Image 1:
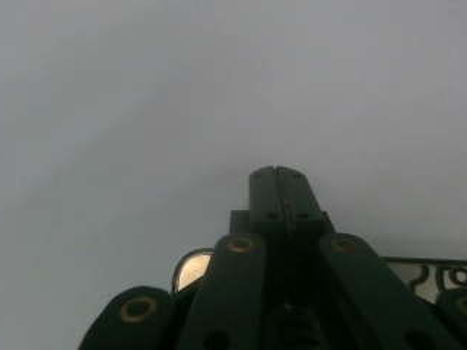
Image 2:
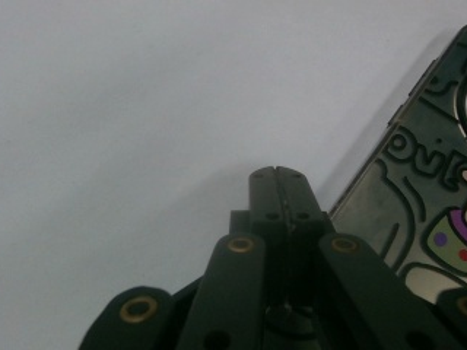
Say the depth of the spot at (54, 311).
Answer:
Estimated at 10.7 centimetres.
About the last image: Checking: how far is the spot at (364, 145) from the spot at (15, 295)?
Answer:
The distance is about 13.9 centimetres.
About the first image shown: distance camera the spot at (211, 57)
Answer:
Roughly 12.9 centimetres.
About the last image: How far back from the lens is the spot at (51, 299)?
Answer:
That's 10.8 centimetres.
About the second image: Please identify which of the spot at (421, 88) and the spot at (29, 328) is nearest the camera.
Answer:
The nearer one is the spot at (29, 328).
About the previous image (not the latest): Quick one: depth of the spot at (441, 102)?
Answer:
Maybe 12.0 centimetres.
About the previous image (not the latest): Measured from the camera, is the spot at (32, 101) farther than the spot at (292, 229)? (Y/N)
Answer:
Y
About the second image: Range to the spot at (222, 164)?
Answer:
It's 12.5 centimetres away.
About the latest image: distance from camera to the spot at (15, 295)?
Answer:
The spot at (15, 295) sits about 10.8 centimetres away.
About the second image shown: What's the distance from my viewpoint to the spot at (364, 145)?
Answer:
12.8 centimetres, roughly.
